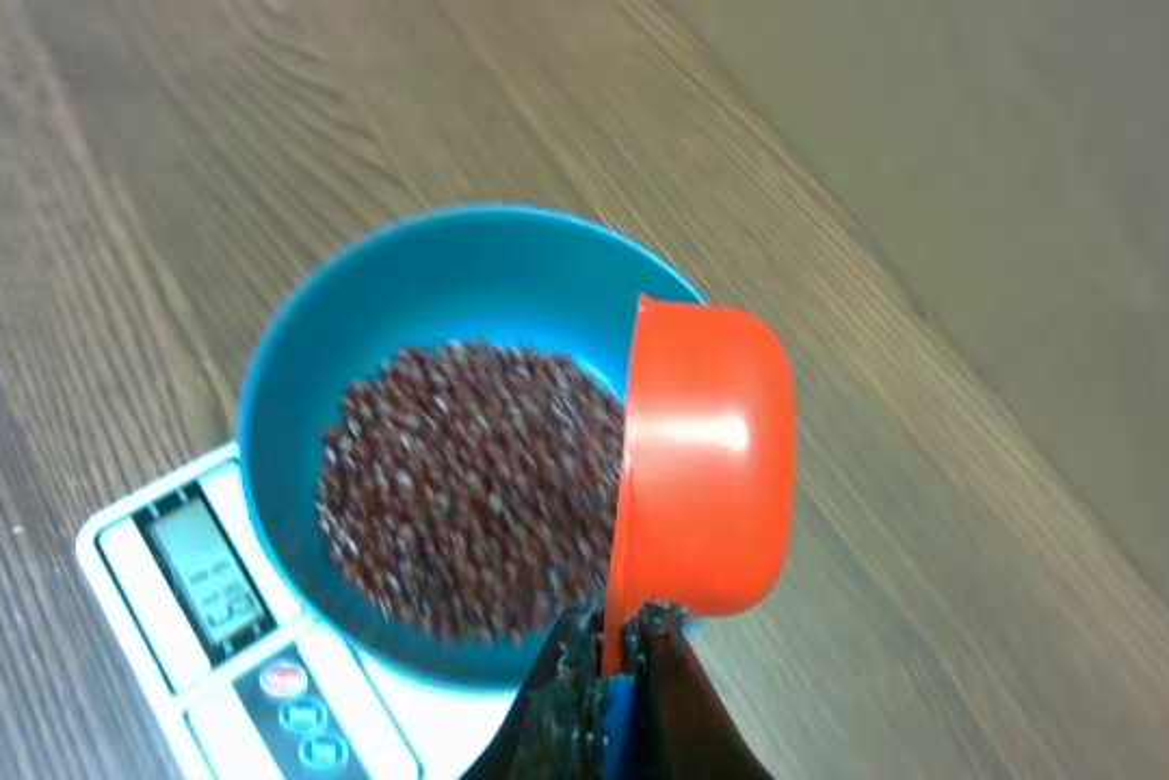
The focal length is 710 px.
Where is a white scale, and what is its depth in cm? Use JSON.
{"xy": [278, 705], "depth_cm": 24.5}
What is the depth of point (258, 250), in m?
0.338
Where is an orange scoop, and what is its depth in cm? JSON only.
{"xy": [706, 505], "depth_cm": 11.5}
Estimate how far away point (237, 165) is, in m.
0.355
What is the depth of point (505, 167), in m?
0.403
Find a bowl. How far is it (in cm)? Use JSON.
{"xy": [503, 274], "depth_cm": 28.1}
